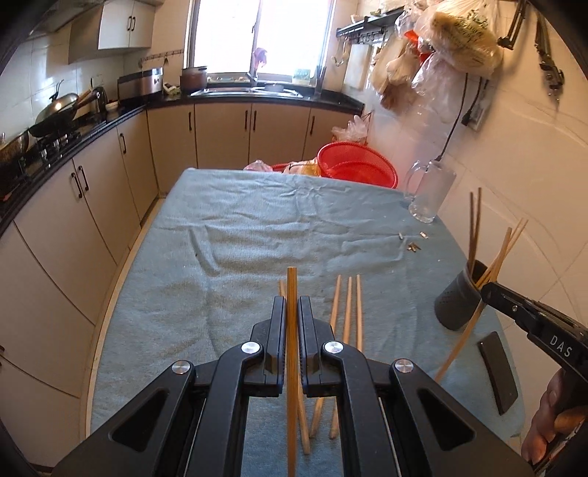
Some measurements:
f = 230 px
The estimated depth of the surface at <337, 271> from the camera is 356 mm.
For the surface at <235, 206> versus the surface at <176, 73>, closer to the camera is the surface at <235, 206>.
In this image, the depth of the surface at <198, 198> is roughly 441 mm.
The camera's distance to the surface at <299, 126> comes out to 1306 mm.
